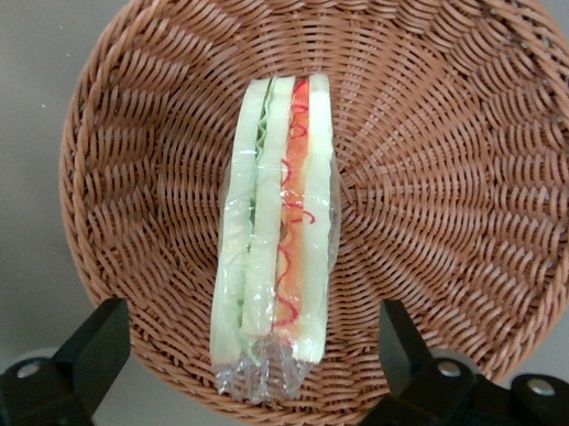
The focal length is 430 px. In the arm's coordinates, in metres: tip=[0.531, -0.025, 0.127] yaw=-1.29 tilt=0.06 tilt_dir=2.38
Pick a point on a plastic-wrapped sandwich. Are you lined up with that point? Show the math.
Plastic-wrapped sandwich: at (273, 242)
Spot straight below the gripper: (261, 288)
Error right in the image: about 0.004 m
Error up in the image: about 0.014 m
Image right, in the arm's axes = (cos(yaw), sin(yaw)) = (cos(-1.29), sin(-1.29)) = (0.277, -0.961)
Image up, in the arm's axes = (-sin(yaw), cos(yaw)) = (0.961, 0.277)
Move = error right * image right + error up * image up = 0.004 * (0.277, -0.961) + 0.014 * (0.961, 0.277) = (0.015, 0.000) m
New position = tip + move = (0.531, -0.025) + (0.015, 0.000) = (0.546, -0.025) m
Distance to move = sqrt(0.015^2 + 0.000^2) = 0.015 m
Lined up (within 0.02 m)? 0.015 < 0.02, so yes
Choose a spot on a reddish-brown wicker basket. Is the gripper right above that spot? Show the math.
Reddish-brown wicker basket: at (451, 120)
Spot straight below the gripper: (261, 288)
Error right in the image: about 0.106 m
Error up in the image: about 0.061 m
Image right, in the arm's axes = (cos(yaw), sin(yaw)) = (cos(-1.29), sin(-1.29)) = (0.277, -0.961)
Image up, in the arm's axes = (-sin(yaw), cos(yaw)) = (0.961, 0.277)
Move = error right * image right + error up * image up = 0.106 * (0.277, -0.961) + 0.061 * (0.961, 0.277) = (0.088, -0.085) m
New position = tip + move = (0.531, -0.025) + (0.088, -0.085) = (0.619, -0.110) m
Distance to move = sqrt(0.088^2 + (-0.085)^2) = 0.122 m
Lined up (within 0.02 m)? 0.122 >= 0.02, so no
